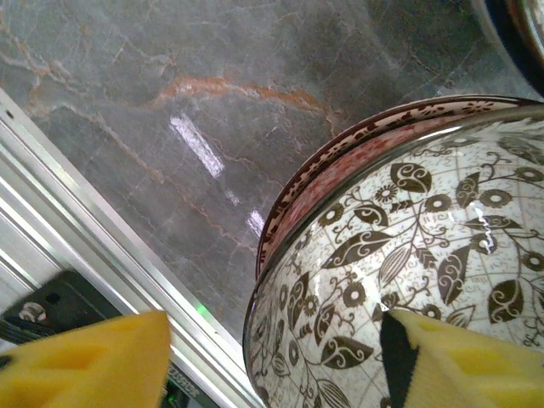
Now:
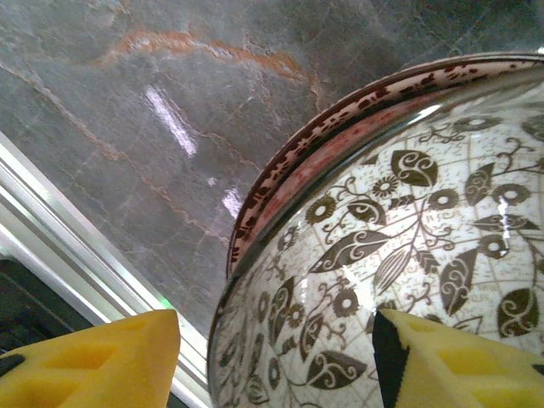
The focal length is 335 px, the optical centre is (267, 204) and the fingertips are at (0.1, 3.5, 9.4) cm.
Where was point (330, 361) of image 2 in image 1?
[341, 345]
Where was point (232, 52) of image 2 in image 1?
[259, 91]
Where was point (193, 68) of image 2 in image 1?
[227, 105]
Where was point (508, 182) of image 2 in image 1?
[493, 188]
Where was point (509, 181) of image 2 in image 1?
[493, 187]
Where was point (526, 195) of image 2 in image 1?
[508, 198]
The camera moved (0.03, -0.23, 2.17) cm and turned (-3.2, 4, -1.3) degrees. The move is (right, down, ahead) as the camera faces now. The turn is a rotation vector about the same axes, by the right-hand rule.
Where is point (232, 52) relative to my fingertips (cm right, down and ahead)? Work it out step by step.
Same point in image 1: (259, 91)
Lens distortion: small
Corrected for the turn = (259, 91) rotated by (3.2, -4, 1.3) degrees = (238, 69)
Parallax in y = 69 - 52 = 17 px
Pixels from centre = 69 - 204 = -135 px
Depth = (focal length × move down - pixels from centre × move ahead) / parallax = (335 × (-0.23) - (-135) × 2.17) / 17 = (-77.05 - (-292.95)) / 17 = 215.9 / 17 = 12.7 cm
Right of the camera = (x - centre x) × depth / focal length = (232 - 267) × 12.7 / 335 = -1.3 cm
Down from the camera = (y - centre y) × depth / focal length = (52 - 204) × 12.7 / 335 = -5.8 cm
From the fingertips = (right, down, depth) - fingertips = (-1.3, -5.8, 12.7) - (0.1, 3.5, 9.4) = (-1.4, -9.3, 3.3) cm
Between the fingers? no
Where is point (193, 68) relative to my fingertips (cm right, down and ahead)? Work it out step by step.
Same point in image 1: (227, 105)
Lens distortion: small, but the point shifts too little to triangulate reliably
Estimated depth ≈ 12.3 cm
Right of the camera = (x - centre x) × depth / focal length = (193 - 267) × 12.3 / 335 = -2.7 cm
Down from the camera = (y - centre y) × depth / focal length = (68 - 204) × 12.3 / 335 = -5.0 cm
From the fingertips = (right, down, depth) - fingertips = (-2.7, -5.0, 12.3) - (0.1, 3.5, 9.4) = (-2.8, -8.5, 2.9) cm
Between the fingers? no
